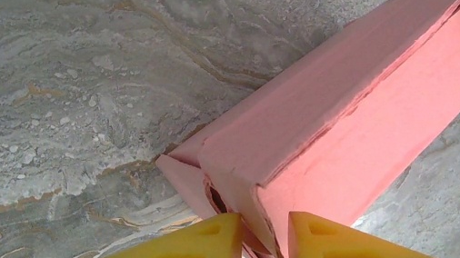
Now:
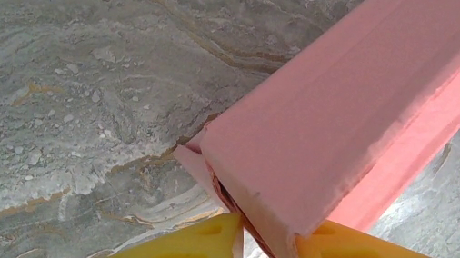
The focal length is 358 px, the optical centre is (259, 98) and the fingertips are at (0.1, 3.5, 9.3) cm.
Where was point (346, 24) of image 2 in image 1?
[327, 45]
